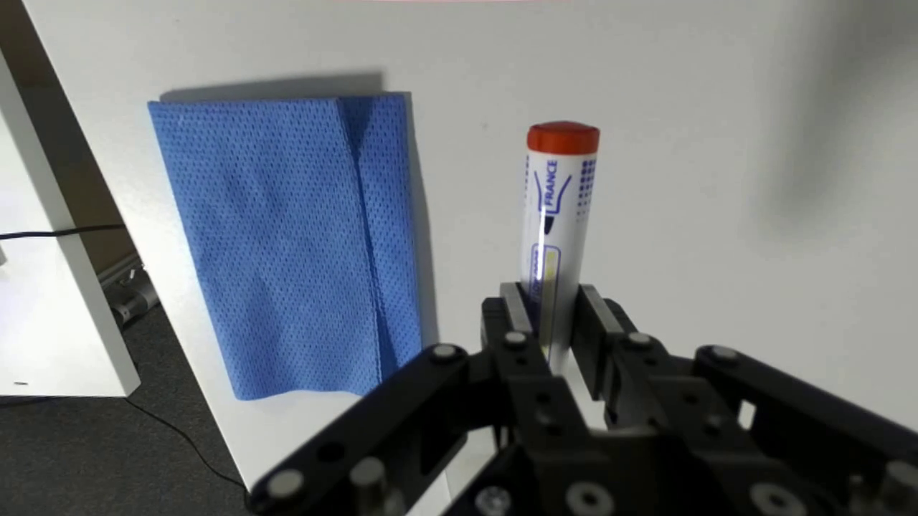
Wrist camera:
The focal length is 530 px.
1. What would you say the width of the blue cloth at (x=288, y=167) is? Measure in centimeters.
Approximately 12.9 centimeters.
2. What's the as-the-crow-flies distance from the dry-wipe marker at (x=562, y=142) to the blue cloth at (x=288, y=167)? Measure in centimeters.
Approximately 18.2 centimeters.
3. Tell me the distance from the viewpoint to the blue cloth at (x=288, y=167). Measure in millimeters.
Approximately 274 millimeters.
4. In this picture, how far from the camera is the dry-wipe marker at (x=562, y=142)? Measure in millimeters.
Approximately 135 millimeters.
